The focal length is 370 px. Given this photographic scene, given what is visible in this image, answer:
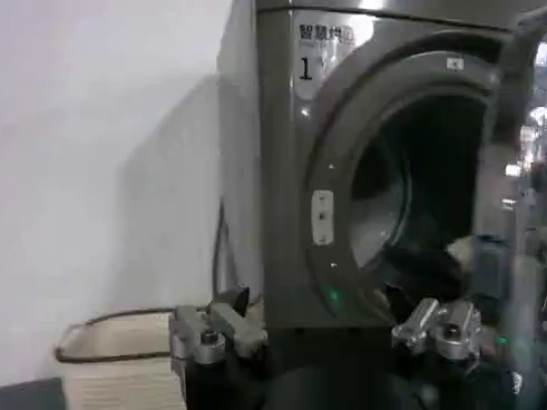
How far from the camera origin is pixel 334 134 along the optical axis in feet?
1.833

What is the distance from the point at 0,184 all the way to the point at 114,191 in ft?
1.026

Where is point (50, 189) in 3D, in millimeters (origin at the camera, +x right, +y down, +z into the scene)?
(-695, -47, 1212)

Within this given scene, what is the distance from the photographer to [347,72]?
55.7 cm

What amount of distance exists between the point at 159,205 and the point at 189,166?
0.166 m

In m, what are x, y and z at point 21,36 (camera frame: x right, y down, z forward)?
(-0.757, -0.510, 1.183)

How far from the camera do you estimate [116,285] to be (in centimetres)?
126.2

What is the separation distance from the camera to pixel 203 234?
1.313 m

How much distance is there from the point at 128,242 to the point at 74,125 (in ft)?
1.337

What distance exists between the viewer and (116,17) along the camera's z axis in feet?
4.047

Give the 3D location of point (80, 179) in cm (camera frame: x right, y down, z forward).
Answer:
(-61.2, -8.0, 122.9)

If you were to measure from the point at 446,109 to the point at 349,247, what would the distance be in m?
0.288

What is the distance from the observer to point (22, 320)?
47.49 inches

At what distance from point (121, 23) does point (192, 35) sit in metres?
0.218

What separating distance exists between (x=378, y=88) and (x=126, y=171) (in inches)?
37.40

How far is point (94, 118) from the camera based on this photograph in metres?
1.232

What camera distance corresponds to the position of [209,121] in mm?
1305

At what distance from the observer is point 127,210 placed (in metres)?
1.261
